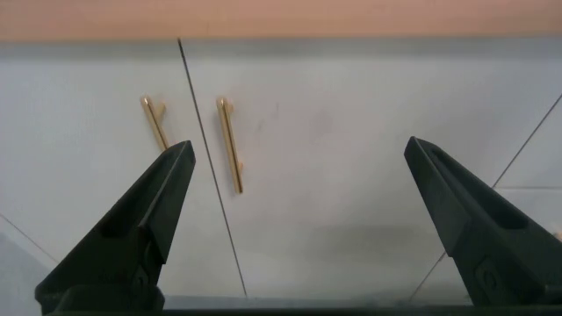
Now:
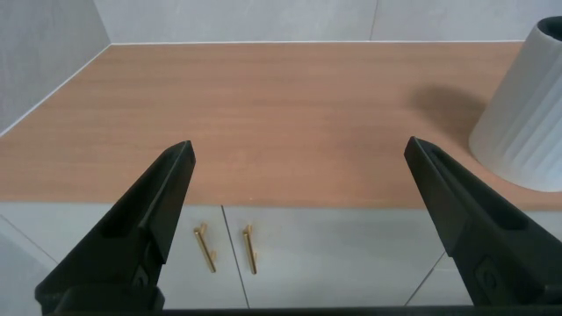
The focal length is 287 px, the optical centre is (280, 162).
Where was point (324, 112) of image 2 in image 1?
out of view
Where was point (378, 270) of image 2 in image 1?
[417, 204]
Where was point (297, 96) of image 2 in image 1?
out of view
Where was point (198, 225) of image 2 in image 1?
[148, 94]
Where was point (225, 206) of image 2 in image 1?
[184, 35]
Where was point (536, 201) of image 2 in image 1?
out of view
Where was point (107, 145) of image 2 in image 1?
out of view
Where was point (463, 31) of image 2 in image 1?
out of view
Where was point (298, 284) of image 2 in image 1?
[303, 234]
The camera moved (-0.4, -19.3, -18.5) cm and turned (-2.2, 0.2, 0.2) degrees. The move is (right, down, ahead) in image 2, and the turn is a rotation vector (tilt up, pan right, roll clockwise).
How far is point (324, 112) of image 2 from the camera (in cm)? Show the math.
In image 1: out of view, so can't triangulate
Depth by eye ~ 58.7 cm
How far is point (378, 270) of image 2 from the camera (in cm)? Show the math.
In image 1: (417, 204)
Lens distortion: small
Corrected for the turn = (417, 204) rotated by (2.2, -0.2, -0.2) degrees = (415, 192)
Disparity in y = 192 - 270 = -78 px
Pixels from centre = 192 - 162 = 30 px
Depth = (focal length * move down - pixels from centre * move ahead) / disparity = (287 * (-19.3) - 30 * (-18.5)) / (-78) = (-5539.1 - (-555)) / (-78) = -4984.1 / (-78) = 63.9 cm
